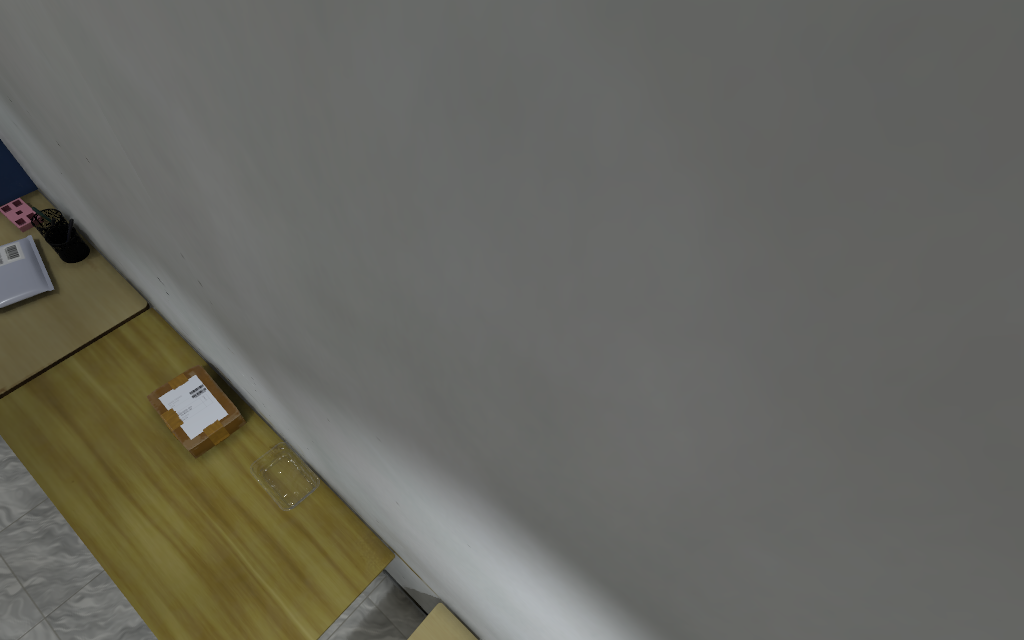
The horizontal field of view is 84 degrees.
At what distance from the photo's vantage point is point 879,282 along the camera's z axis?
0.632ft

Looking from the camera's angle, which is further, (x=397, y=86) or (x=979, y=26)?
(x=397, y=86)

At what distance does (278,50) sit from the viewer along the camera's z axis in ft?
1.190

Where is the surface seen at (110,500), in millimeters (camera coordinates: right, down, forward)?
(-1127, 507, 1590)

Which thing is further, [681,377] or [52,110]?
[52,110]

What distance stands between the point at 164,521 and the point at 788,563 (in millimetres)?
1733

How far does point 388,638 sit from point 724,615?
2.063 metres

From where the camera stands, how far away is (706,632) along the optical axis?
0.474 meters

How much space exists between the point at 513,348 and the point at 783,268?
212 mm

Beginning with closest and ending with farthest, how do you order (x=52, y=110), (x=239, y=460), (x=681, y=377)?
(x=681, y=377) < (x=52, y=110) < (x=239, y=460)

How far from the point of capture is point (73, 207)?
5.697 feet

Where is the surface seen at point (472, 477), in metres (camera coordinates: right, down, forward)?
(-0.046, 0.182, 0.654)

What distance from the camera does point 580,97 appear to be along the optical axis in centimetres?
22.8

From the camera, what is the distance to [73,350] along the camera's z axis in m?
1.809

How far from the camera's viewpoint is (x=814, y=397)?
242 mm

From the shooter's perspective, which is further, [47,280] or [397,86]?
[47,280]

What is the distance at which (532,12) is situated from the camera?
219mm

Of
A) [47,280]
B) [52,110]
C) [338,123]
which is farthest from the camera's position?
[47,280]

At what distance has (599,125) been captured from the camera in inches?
9.07

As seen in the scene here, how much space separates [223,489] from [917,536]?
1769mm

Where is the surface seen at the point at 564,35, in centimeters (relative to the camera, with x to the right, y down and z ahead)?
(2.0, -10.8, 21.6)

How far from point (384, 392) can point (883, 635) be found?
0.523 m

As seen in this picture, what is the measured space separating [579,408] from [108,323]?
203.1 centimetres
